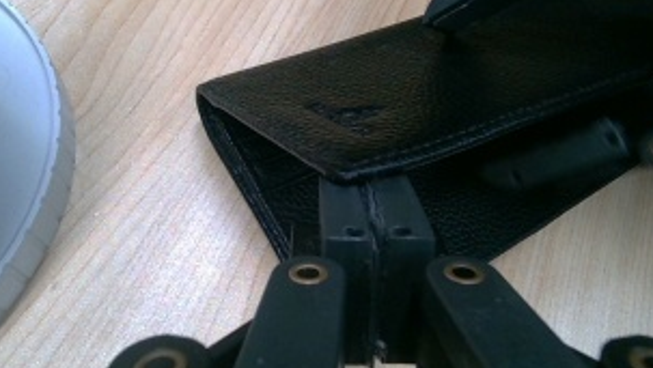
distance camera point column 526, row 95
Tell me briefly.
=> Close to 11.7 centimetres.
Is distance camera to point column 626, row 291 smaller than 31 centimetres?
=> yes
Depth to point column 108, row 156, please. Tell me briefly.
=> About 15.5 centimetres from the camera.
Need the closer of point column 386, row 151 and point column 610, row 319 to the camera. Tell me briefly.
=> Point column 386, row 151 is closest.
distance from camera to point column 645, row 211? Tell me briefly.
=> I'd say 19.1 centimetres.
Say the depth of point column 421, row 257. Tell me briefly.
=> I'd estimate 7.6 centimetres.
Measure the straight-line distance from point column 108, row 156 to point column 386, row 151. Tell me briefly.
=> My estimate is 10.4 centimetres.
